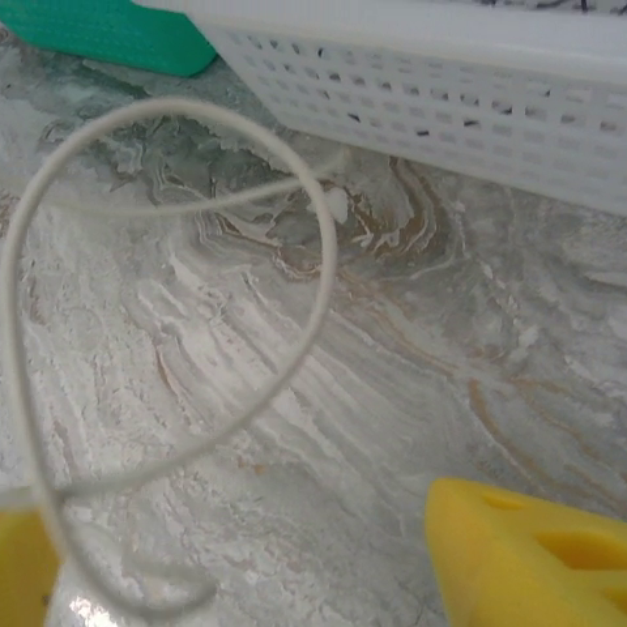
### Find the left/right offset of the teal basket @ <119, 32> relative to the tips of the gripper.
1: 0.070 m to the right
2: 0.070 m to the left
2

### To center the white basket @ <533, 101> on the gripper's axis, what sideways and vertical motion is required?
1: 0.087 m to the right, then 0.065 m down
2: 0.087 m to the left, then 0.065 m up
3: 0.087 m to the right, then 0.065 m up
4: 0.087 m to the left, then 0.065 m down
3

### Robot self-check: advance 0.2 m in gripper direction; still short of the white basket @ <533, 101>?
1: No
2: Yes
1

### What's the camera depth reading for the teal basket @ <119, 32>?
1: 0.299 m
2: 0.636 m
3: 1.350 m
4: 2.868 m
1

